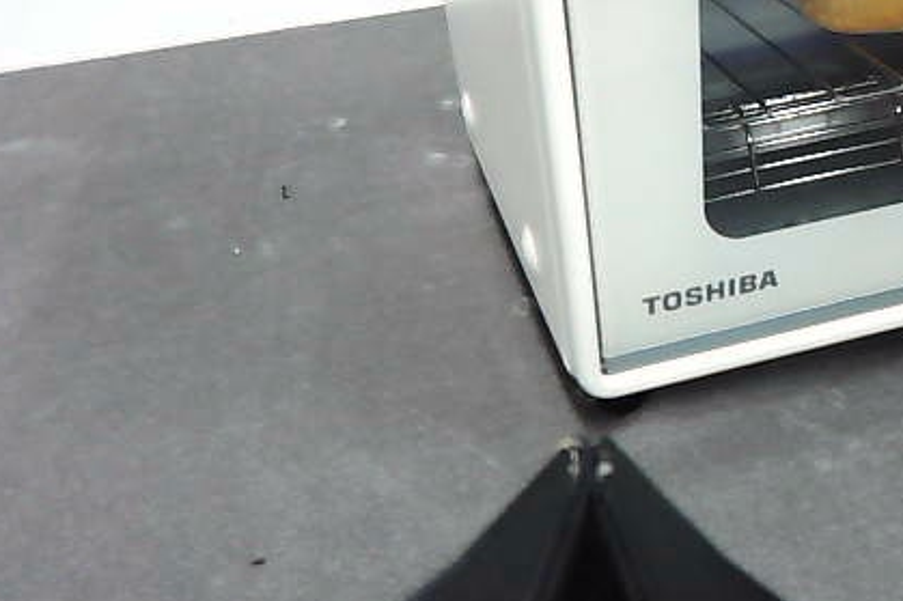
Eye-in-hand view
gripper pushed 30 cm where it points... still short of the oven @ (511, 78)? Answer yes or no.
No.
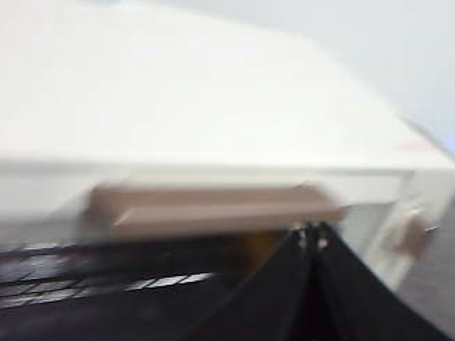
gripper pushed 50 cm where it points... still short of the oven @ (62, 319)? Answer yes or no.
No.
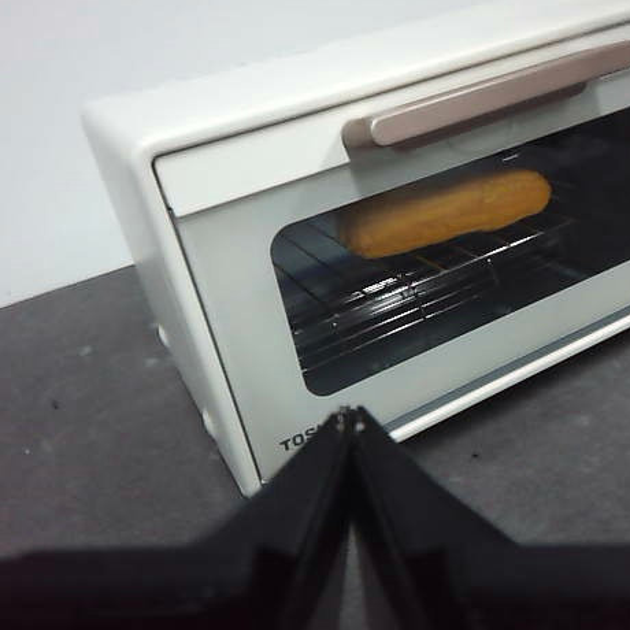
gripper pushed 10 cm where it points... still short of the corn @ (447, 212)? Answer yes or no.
Yes.
